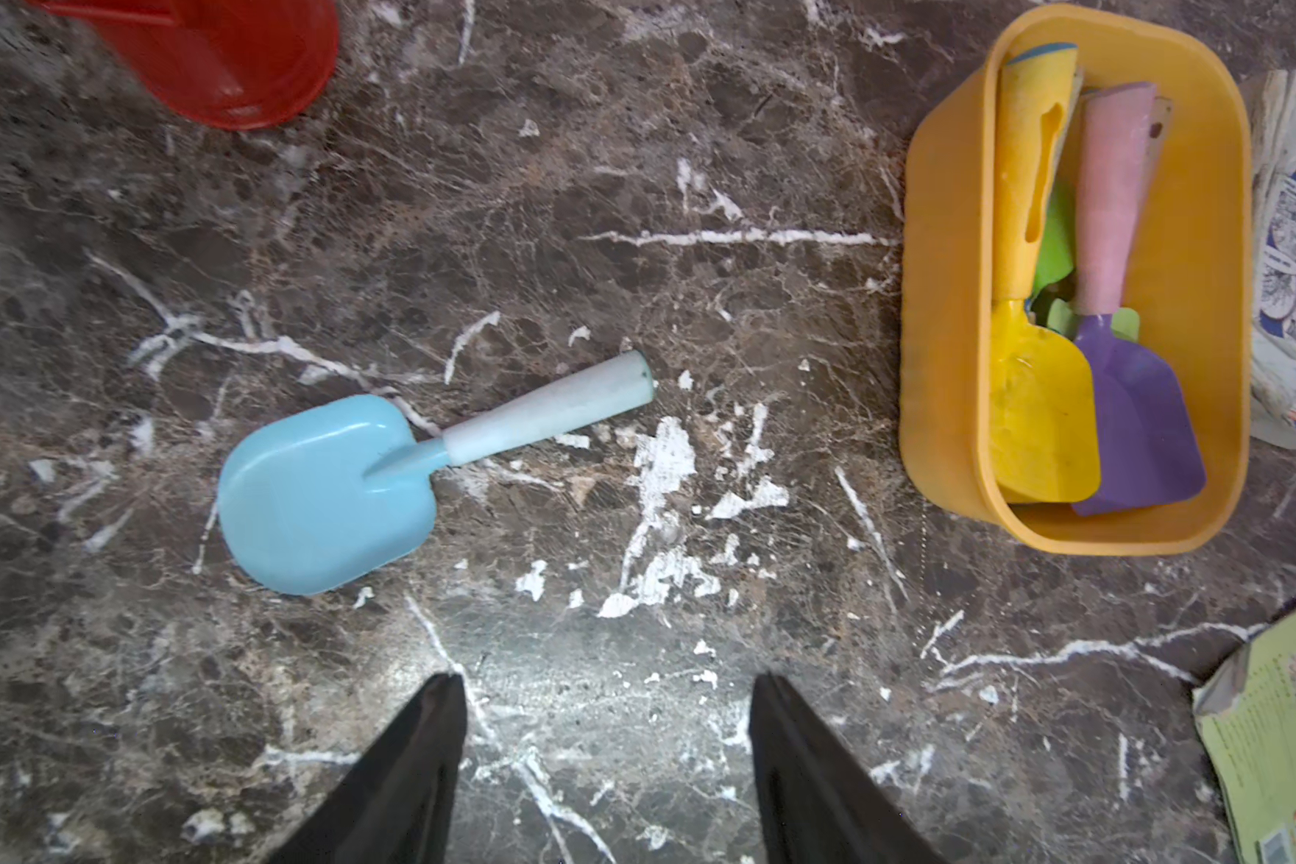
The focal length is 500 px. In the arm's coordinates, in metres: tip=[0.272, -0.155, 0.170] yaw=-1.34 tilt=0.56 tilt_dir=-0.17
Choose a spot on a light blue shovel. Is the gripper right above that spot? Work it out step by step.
Light blue shovel: pixel (325, 497)
Going straight down, the gripper lands at: (531, 541)
Error right in the image ~ -0.093 m
Error up in the image ~ 0.024 m
Image right, in the arm's axes = (cos(yaw), sin(yaw)) = (cos(-1.34), sin(-1.34)) = (0.229, -0.973)
Image up, in the arm's axes = (-sin(yaw), cos(yaw)) = (0.973, 0.229)
Move = error right * image right + error up * image up = -0.093 * (0.229, -0.973) + 0.024 * (0.973, 0.229) = (0.002, 0.096) m
Goal = tip + move = (0.272, -0.155) + (0.002, 0.096) = (0.274, -0.059) m
Distance to move = sqrt(0.002**2 + 0.096**2) = 0.096 m
Lined up (within 0.02 m)? 0.096 >= 0.02, so no
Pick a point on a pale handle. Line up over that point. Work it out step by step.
Pale handle: pixel (605, 390)
Going straight down, the gripper lands at: (531, 541)
Error right in the image ~ 0.031 m
Error up in the image ~ 0.070 m
Image right, in the arm's axes = (cos(yaw), sin(yaw)) = (cos(-1.34), sin(-1.34)) = (0.229, -0.973)
Image up, in the arm's axes = (-sin(yaw), cos(yaw)) = (0.973, 0.229)
Move = error right * image right + error up * image up = 0.031 * (0.229, -0.973) + 0.070 * (0.973, 0.229) = (0.075, -0.014) m
Goal = tip + move = (0.272, -0.155) + (0.075, -0.014) = (0.347, -0.169) m
Distance to move = sqrt(0.075**2 + (-0.014)**2) = 0.076 m
Lined up before the move (within 0.02 m)? 0.076 >= 0.02, so no
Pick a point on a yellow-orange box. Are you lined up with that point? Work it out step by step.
Yellow-orange box: pixel (1189, 267)
Going straight down, the gripper lands at: (531, 541)
Error right in the image ~ 0.357 m
Error up in the image ~ 0.136 m
Image right, in the arm's axes = (cos(yaw), sin(yaw)) = (cos(-1.34), sin(-1.34)) = (0.229, -0.973)
Image up, in the arm's axes = (-sin(yaw), cos(yaw)) = (0.973, 0.229)
Move = error right * image right + error up * image up = 0.357 * (0.229, -0.973) + 0.136 * (0.973, 0.229) = (0.214, -0.316) m
Goal = tip + move = (0.272, -0.155) + (0.214, -0.316) = (0.486, -0.471) m
Distance to move = sqrt(0.214**2 + (-0.316)**2) = 0.382 m
Lined up (within 0.02 m)? 0.382 >= 0.02, so no
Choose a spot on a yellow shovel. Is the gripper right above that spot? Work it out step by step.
Yellow shovel: pixel (1042, 380)
Going straight down, the gripper lands at: (531, 541)
Error right in the image ~ 0.259 m
Error up in the image ~ 0.076 m
Image right, in the arm's axes = (cos(yaw), sin(yaw)) = (cos(-1.34), sin(-1.34)) = (0.229, -0.973)
Image up, in the arm's axes = (-sin(yaw), cos(yaw)) = (0.973, 0.229)
Move = error right * image right + error up * image up = 0.259 * (0.229, -0.973) + 0.076 * (0.973, 0.229) = (0.133, -0.235) m
Goal = tip + move = (0.272, -0.155) + (0.133, -0.235) = (0.405, -0.390) m
Distance to move = sqrt(0.133**2 + (-0.235)**2) = 0.270 m
Lined up (within 0.02 m)? 0.270 >= 0.02, so no
